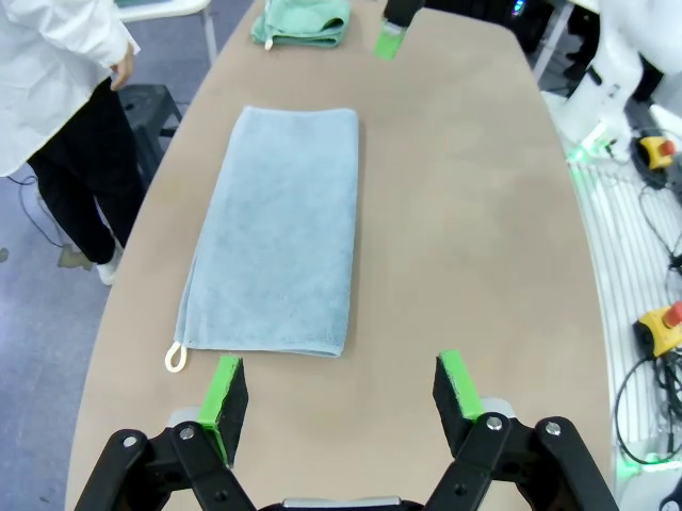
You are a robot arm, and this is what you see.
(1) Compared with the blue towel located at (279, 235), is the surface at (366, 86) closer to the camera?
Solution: nope
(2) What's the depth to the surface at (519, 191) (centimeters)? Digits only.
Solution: 49.4
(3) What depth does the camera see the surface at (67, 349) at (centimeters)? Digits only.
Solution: 118.9
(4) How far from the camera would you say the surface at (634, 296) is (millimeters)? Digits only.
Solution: 592
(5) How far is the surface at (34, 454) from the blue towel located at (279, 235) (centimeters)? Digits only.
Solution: 142.7
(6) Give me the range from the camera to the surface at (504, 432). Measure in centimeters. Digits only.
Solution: 9.1
